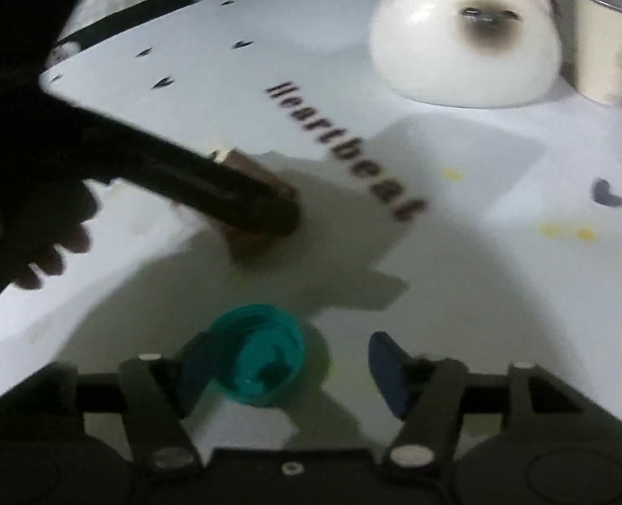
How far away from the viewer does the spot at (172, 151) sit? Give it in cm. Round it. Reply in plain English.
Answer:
It's about 14cm away.
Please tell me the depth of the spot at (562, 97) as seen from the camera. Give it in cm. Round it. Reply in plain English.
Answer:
About 31cm.
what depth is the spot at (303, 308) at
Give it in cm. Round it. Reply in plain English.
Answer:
I'd estimate 21cm.
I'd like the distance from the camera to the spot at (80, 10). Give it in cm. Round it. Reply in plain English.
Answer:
Close to 67cm.
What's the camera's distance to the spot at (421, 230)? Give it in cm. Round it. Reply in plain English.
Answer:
It's roughly 24cm from the lens.
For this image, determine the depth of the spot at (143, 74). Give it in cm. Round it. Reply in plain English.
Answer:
That's 47cm.
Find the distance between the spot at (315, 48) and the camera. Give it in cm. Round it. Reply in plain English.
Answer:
Maybe 43cm.
